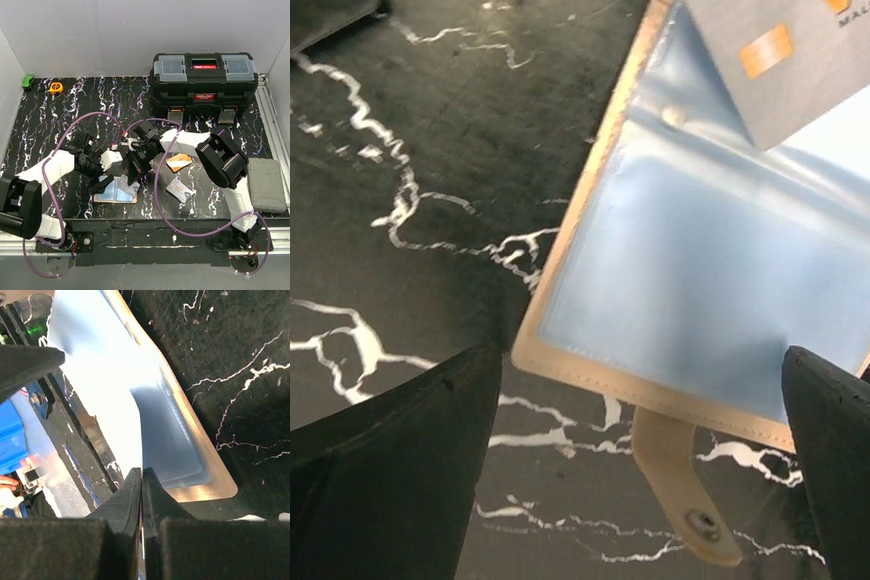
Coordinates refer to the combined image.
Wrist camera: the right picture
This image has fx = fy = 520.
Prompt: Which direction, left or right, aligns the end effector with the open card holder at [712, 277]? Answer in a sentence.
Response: Compared with the jaws, the open card holder at [712, 277] is off to the right.

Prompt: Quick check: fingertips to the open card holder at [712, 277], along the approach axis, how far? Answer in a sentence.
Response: For the fingertips to be even with the open card holder at [712, 277], the arm must advance 0.017 m.

